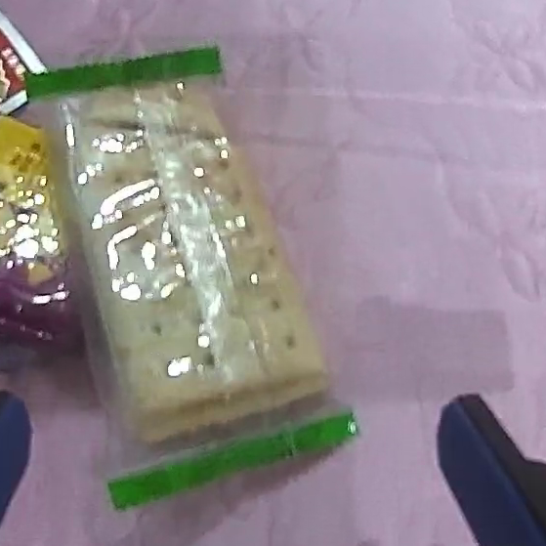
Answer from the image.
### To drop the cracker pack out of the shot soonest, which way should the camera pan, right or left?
right

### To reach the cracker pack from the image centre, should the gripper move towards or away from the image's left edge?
towards

